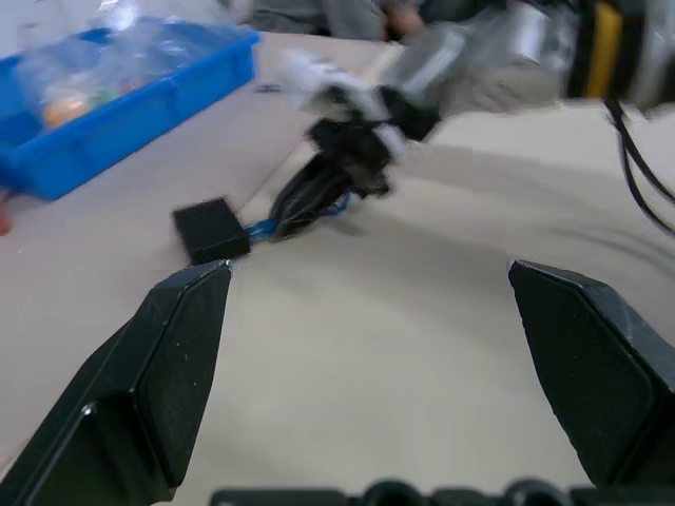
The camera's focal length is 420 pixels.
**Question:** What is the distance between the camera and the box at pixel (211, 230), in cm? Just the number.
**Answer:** 31.5

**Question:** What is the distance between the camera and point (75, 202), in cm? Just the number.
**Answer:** 39.0

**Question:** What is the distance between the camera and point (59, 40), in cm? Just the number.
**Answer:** 44.1

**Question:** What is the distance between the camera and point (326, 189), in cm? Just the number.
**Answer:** 30.8

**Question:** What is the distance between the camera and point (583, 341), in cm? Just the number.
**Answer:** 7.4

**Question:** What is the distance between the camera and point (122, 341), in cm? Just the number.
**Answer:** 6.5

